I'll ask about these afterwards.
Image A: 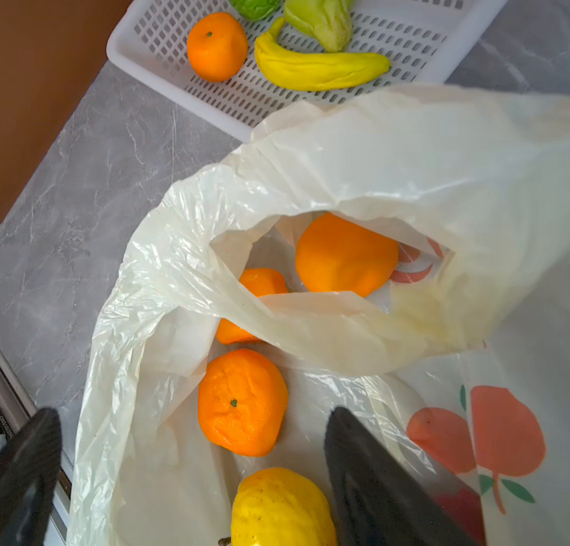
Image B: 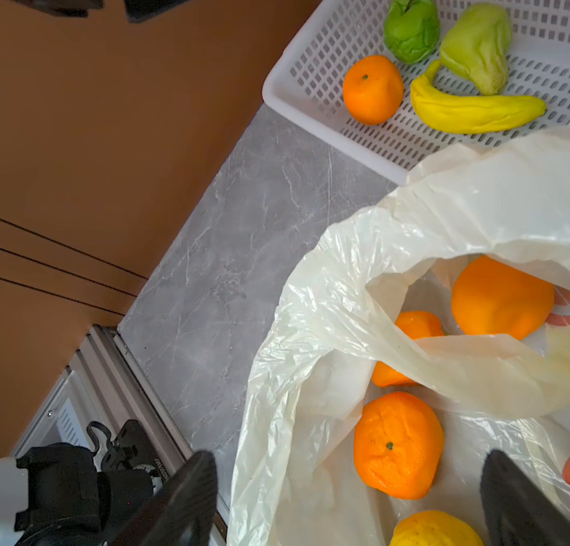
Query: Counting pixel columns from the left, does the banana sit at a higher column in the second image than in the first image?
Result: yes
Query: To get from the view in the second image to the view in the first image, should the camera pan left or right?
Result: right
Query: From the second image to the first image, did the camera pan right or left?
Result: right
